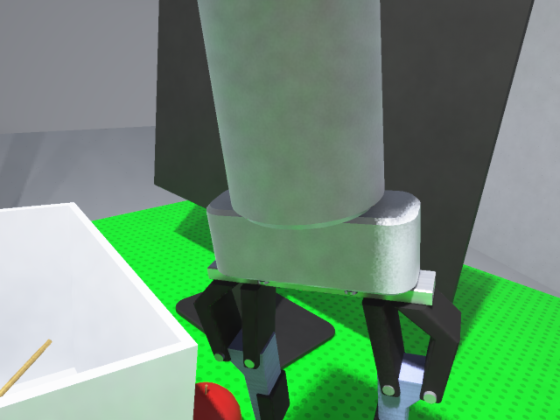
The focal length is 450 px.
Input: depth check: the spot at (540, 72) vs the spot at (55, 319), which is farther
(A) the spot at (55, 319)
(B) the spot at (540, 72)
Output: (B)
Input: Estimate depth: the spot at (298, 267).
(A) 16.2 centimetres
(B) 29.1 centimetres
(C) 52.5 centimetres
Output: (A)
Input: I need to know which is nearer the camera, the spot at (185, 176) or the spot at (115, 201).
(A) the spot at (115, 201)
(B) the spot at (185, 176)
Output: (B)
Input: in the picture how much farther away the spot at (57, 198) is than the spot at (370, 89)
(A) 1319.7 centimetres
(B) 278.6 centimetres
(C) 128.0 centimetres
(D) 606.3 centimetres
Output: (B)
